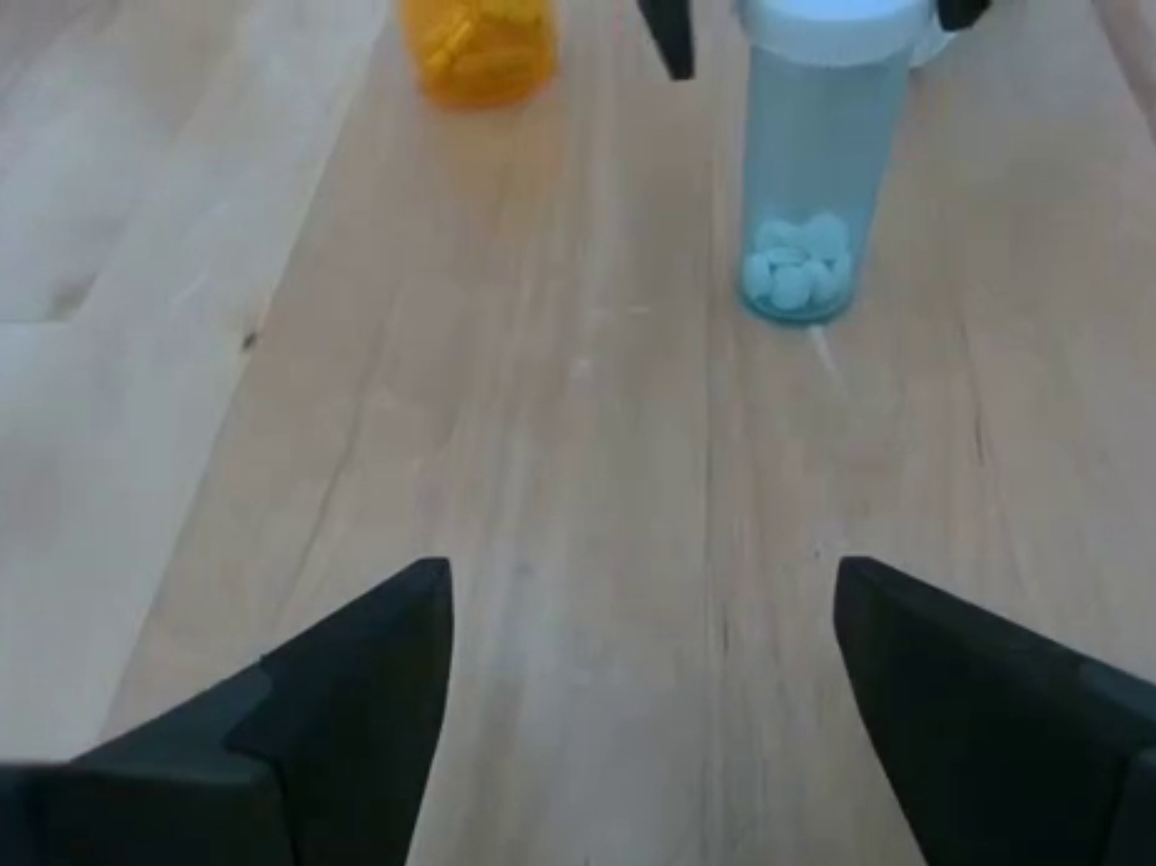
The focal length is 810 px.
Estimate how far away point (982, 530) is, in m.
0.127
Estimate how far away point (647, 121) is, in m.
0.194
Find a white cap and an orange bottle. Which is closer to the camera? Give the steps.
White cap: at (877, 36), depth ≈ 10.4 cm
Orange bottle: at (483, 41), depth ≈ 19.2 cm
Depths: 10.4 < 19.2
Answer: white cap
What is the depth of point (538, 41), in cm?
19.8
